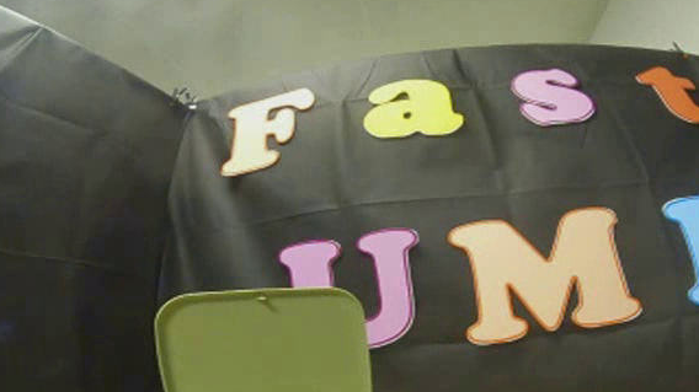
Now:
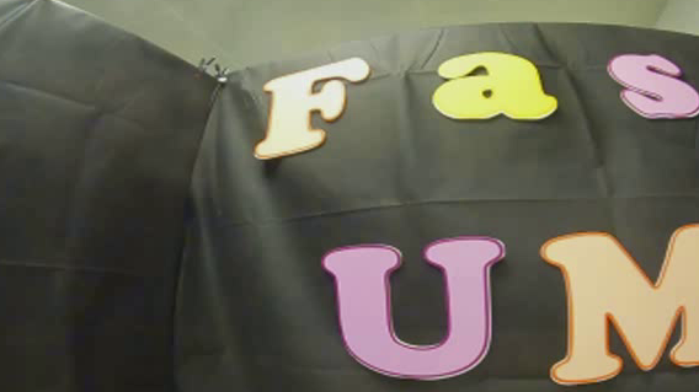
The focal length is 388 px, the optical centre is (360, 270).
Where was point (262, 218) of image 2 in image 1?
[228, 224]
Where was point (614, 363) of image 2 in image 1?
[520, 325]
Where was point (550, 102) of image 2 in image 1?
[458, 119]
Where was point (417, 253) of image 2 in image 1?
[352, 245]
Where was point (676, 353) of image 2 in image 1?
[576, 316]
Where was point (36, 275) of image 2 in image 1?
[47, 269]
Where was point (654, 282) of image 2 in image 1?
[547, 257]
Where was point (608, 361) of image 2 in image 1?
[515, 324]
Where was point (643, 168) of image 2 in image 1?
[535, 167]
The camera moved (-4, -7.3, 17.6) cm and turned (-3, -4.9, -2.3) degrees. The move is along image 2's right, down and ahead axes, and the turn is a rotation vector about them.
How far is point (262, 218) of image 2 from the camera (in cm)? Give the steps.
Same point in image 1: (228, 224)
Lens distortion: too large to triangulate
Depth ≈ 79.6 cm
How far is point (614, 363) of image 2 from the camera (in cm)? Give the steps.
Same point in image 1: (520, 325)
Lens distortion: too large to triangulate
Depth ≈ 51.2 cm
